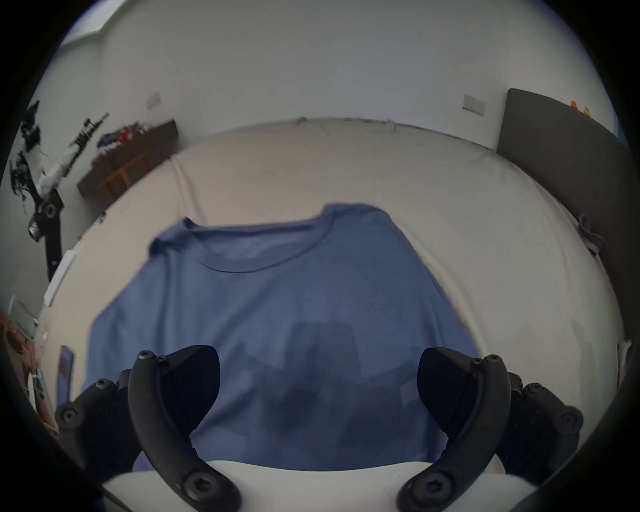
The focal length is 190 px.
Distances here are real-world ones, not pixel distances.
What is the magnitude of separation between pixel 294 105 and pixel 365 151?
0.754 meters

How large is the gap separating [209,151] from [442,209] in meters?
0.853

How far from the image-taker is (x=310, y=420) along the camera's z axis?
4.05 inches

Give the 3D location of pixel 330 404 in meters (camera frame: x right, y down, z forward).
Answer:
(0.008, 0.108, 0.112)

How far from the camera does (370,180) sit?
0.353 metres

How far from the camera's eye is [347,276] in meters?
0.183

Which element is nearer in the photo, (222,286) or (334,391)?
(334,391)

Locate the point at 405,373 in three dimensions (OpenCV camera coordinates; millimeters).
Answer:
(67, 92, 121)

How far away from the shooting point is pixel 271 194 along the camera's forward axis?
0.325 m

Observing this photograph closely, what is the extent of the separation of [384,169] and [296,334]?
15.70 inches

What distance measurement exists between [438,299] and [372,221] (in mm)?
126

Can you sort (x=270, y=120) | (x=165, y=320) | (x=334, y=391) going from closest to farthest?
1. (x=334, y=391)
2. (x=165, y=320)
3. (x=270, y=120)

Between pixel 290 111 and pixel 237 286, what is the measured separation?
3.788 feet

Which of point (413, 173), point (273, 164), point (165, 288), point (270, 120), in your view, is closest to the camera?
point (165, 288)

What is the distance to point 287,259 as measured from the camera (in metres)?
0.198

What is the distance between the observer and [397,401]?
0.109m

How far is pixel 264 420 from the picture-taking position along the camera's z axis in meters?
0.101

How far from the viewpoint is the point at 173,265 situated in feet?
0.652

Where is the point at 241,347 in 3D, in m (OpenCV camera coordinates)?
(-0.068, 0.078, 0.141)

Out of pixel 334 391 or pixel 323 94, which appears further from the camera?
pixel 323 94

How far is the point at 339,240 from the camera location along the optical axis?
0.214m

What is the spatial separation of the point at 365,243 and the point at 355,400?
0.158 m
